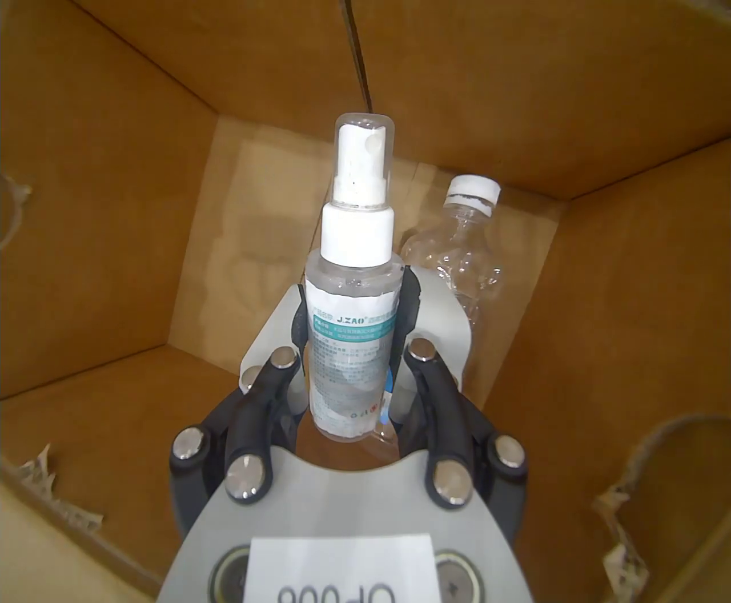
versus the white cap @ column 473, row 191, the white-capped spray bottle @ column 354, row 275 in camera depth: closer
Moving the white-capped spray bottle @ column 354, row 275 over to the white cap @ column 473, row 191 requires a horizontal shift in the frame to the right.
